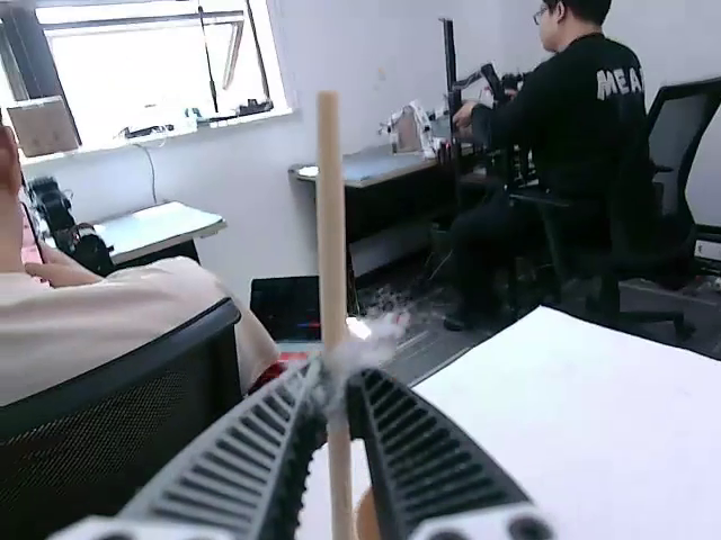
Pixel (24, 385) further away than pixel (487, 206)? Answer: Nope.
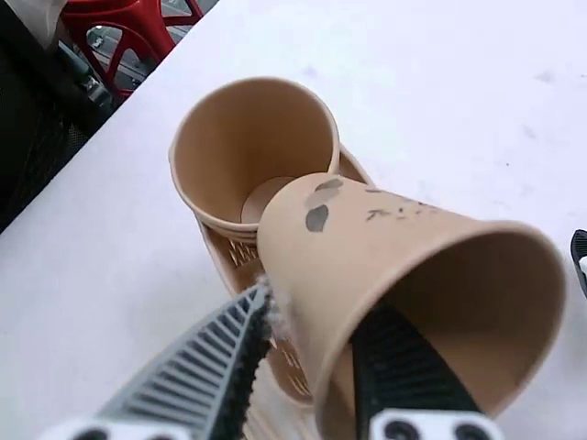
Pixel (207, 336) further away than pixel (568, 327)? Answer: Nope.
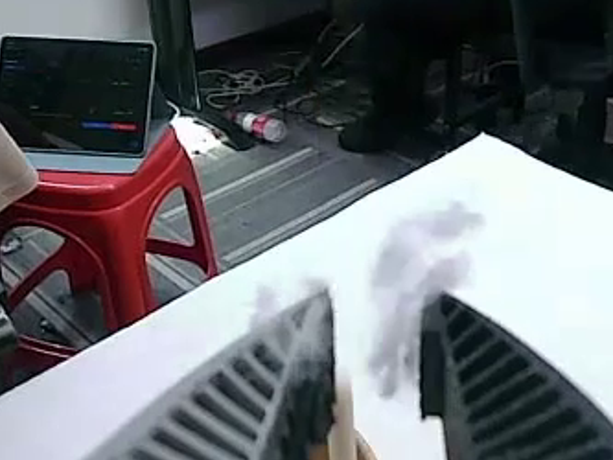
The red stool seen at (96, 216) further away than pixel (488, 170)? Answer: Yep.
